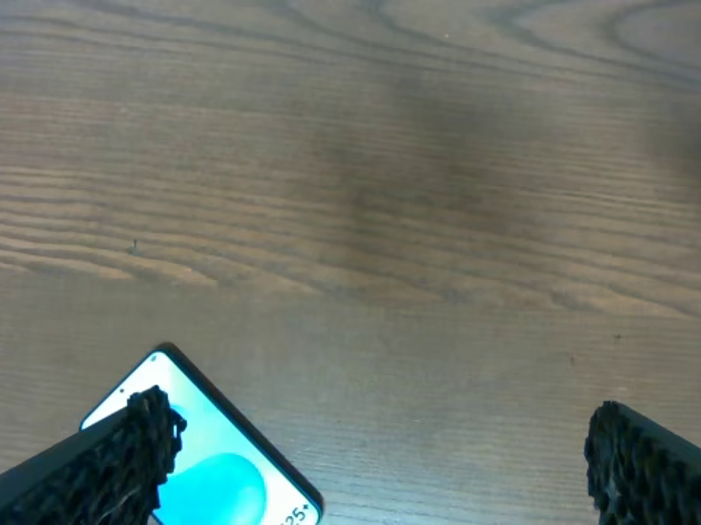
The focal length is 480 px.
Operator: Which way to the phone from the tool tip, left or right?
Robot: left
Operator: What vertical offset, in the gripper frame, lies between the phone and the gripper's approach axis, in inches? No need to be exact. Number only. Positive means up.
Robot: -7
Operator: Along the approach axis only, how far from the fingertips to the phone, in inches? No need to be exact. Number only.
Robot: 5
